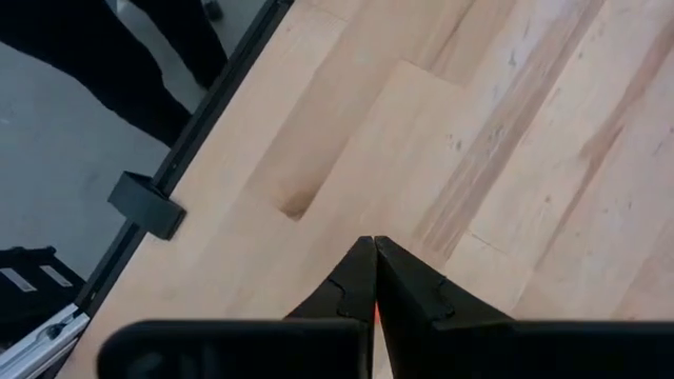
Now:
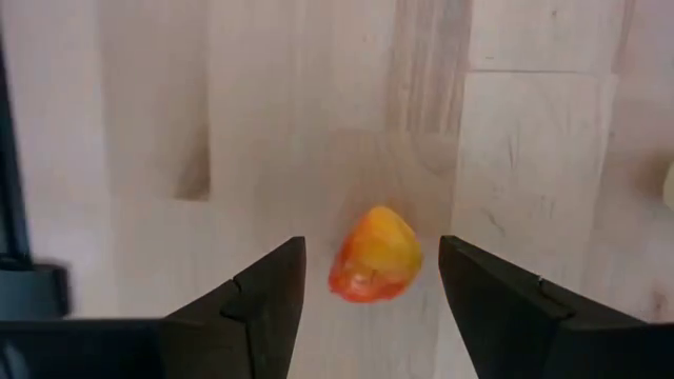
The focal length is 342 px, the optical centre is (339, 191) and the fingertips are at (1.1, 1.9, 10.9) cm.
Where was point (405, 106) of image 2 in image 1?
[429, 230]
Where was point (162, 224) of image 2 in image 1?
[262, 220]
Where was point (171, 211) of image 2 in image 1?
[272, 215]
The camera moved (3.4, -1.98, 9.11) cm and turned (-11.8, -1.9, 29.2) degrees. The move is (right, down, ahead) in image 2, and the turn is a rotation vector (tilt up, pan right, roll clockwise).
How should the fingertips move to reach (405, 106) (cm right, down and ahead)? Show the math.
In image 1: (429, 230)
Lens distortion: small
Without the rotation = (429, 230) rotated by (11.8, 1.9, -29.2) degrees = (432, 109)
Shift in x = 432 - 405 = 27 px
Pixels from centre = 432 - 339 = 93 px
Depth = (focal length * move right - pixels from centre * move ahead) / shift = (342 * 3.4 - 93 * 9.11) / 27 = (1162.8 - 847.23) / 27 = 315.57 / 27 = 11.7 cm
Right of the camera = (x - centre x) * depth / focal length = (405 - 339) * 11.7 / 342 = 2.3 cm
Down from the camera = (y - centre y) * depth / focal length = (106 - 191) * 11.7 / 342 = -2.9 cm
From the fingertips = (right, down, depth) - fingertips = (2.3, -2.9, 11.7) - (1.1, 1.9, 10.9) = (1.2, -4.8, 0.8) cm
If I closed now, would that point be between the fingertips? no
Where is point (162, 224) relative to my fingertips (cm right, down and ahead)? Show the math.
In image 1: (262, 220)
Lens distortion: small
Without the rotation = (262, 220) rotated by (11.8, 1.9, -29.2) degrees = (280, 183)
Shift in x = 280 - 162 = 118 px
Pixels from centre = 280 - 339 = -59 px
Depth = (focal length * move right - pixels from centre * move ahead) / shift = (342 * 3.4 - (-59) * 9.11) / 118 = (1162.8 - (-537.49)) / 118 = 1700.29 / 118 = 14.4 cm
Right of the camera = (x - centre x) * depth / focal length = (162 - 339) * 14.4 / 342 = -7.5 cm
Down from the camera = (y - centre y) * depth / focal length = (224 - 191) * 14.4 / 342 = 1.4 cm
From the fingertips = (right, down, depth) - fingertips = (-7.5, 1.4, 14.4) - (1.1, 1.9, 10.9) = (-8.6, -0.5, 3.5) cm
If I closed now, would that point be between the fingertips? no
